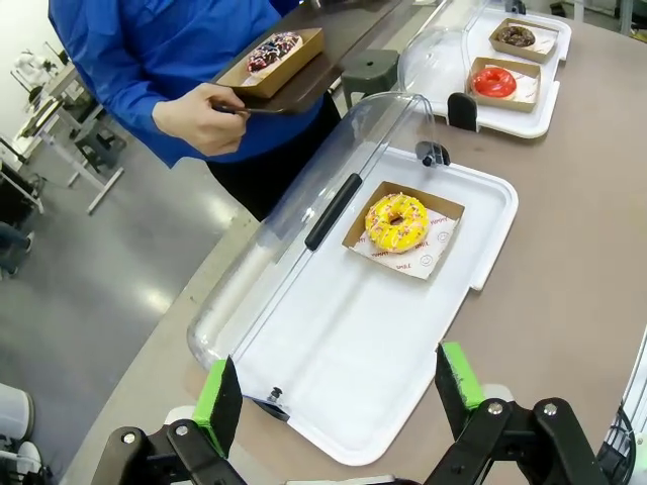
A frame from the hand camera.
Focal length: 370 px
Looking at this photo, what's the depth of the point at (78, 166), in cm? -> Close to 252.5 cm.
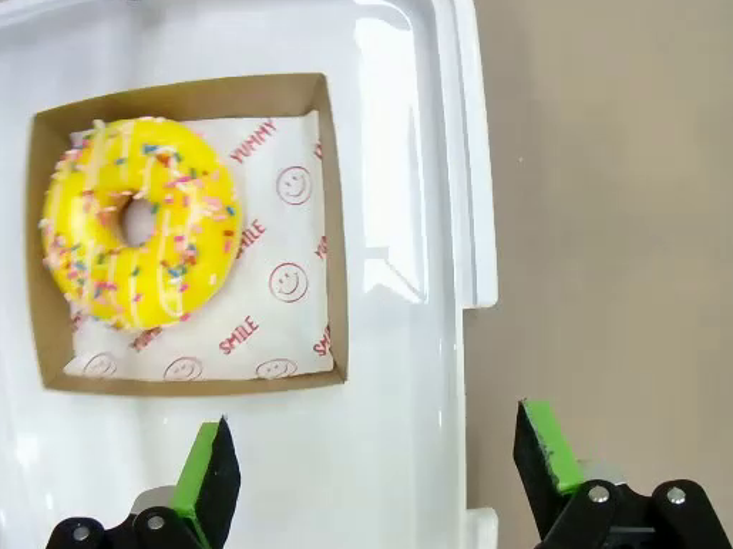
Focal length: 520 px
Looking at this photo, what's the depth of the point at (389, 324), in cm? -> Close to 23.9 cm.
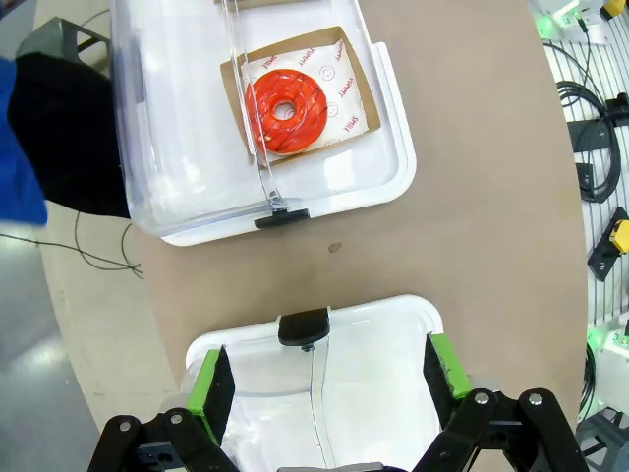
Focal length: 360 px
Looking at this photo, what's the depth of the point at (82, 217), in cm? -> Close to 130.8 cm.
